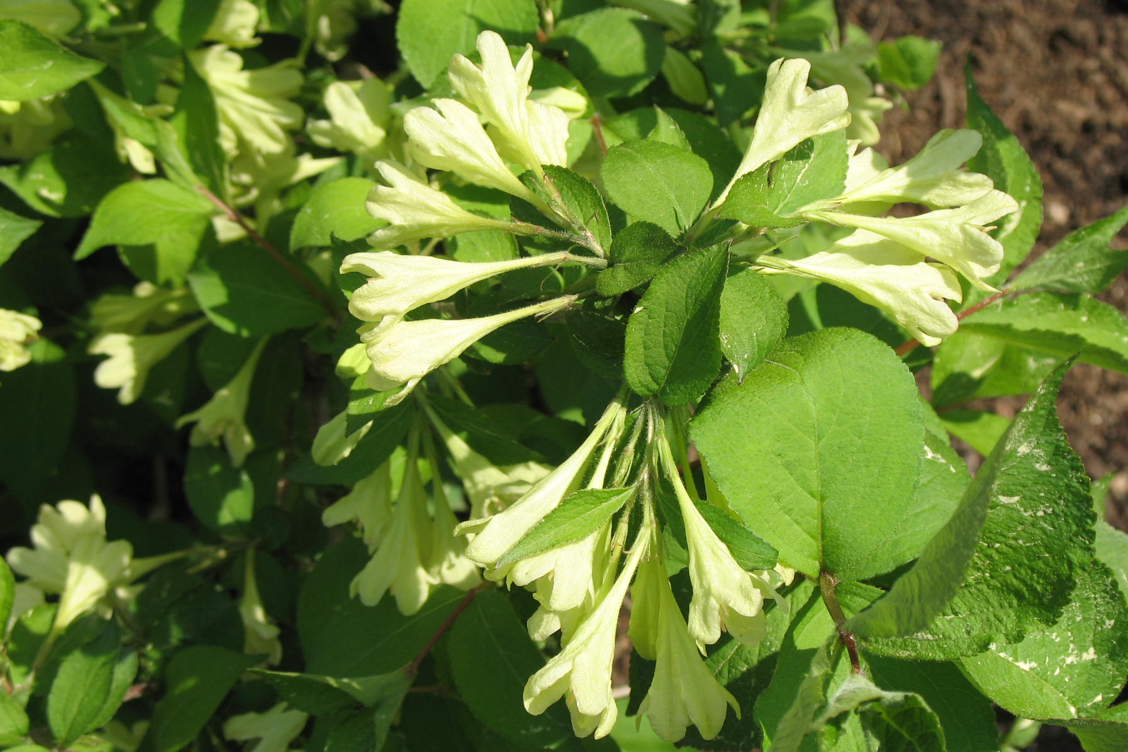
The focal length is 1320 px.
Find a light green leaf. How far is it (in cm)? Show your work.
Pixel: (817, 448)
Opposite edges: (804, 572), (830, 330)
Size in the image = √((830 - 804)² + (572 - 330)²) = 243 px
Real size ≈ 3.8 cm
Depth = focal length × real size / size in the image = 1320 × 3.8 / 243 = 20.6 cm
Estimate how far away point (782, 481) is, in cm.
20.5
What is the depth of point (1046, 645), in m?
0.217
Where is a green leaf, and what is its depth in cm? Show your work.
Pixel: (995, 547)
Opposite edges: (918, 653), (1069, 362)
Size in the image = √((1069 - 918)² + (653 - 362)²) = 328 px
Real size ≈ 4.8 cm
Depth = focal length × real size / size in the image = 1320 × 4.8 / 328 = 19.3 cm
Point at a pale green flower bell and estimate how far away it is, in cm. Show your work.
Pixel: (423, 280)
Opposite edges: (353, 293), (567, 257)
Size in the image = √((567 - 353)² + (293 - 257)²) = 217 px
Real size ≈ 3.4 cm
Depth = focal length × real size / size in the image = 1320 × 3.4 / 217 = 20.7 cm
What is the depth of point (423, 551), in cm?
27.1
